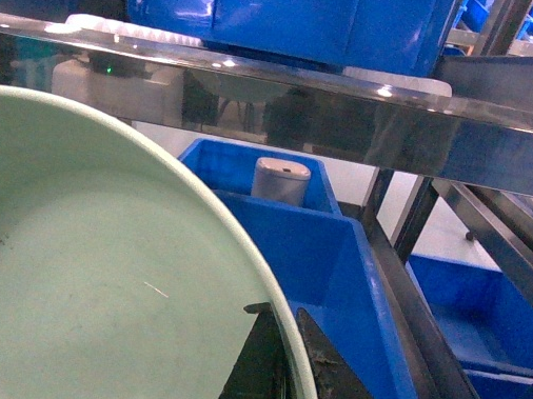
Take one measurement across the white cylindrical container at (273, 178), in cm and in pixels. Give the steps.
Real size ≈ 12.9 cm
Endpoints: (255, 174), (307, 186)
Apparent size = √((307 − 255)² + (186 − 174)²) = 53 px
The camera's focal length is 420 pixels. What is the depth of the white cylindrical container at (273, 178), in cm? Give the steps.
Depth = focal length × real size ÷ apparent size = 420 × 12.9 ÷ 53 = 102.2 cm
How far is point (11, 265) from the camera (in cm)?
11.6
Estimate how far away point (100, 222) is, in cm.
10.9
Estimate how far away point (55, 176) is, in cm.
10.3
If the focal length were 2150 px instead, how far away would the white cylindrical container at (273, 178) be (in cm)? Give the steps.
Depth = focal length × real size ÷ apparent size = 2150 × 12.9 ÷ 53 = 523.3 cm
